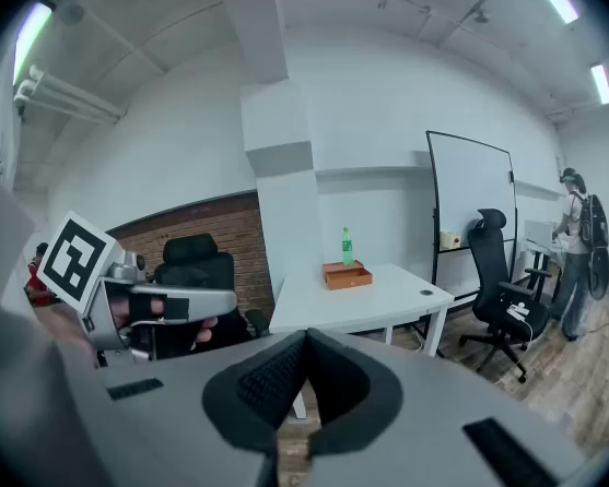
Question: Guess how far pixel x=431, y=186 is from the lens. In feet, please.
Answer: 4.0 feet

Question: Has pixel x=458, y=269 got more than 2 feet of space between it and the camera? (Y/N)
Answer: Y

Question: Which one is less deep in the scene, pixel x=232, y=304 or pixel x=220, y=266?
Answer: pixel x=232, y=304

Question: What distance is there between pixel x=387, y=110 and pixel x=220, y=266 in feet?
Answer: 5.6 feet

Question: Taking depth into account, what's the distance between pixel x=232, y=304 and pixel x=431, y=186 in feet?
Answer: 5.6 feet

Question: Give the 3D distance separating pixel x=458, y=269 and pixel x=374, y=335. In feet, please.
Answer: 3.7 feet

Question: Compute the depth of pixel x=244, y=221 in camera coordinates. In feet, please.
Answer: 4.4 feet

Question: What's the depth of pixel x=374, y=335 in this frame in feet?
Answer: 4.3 feet

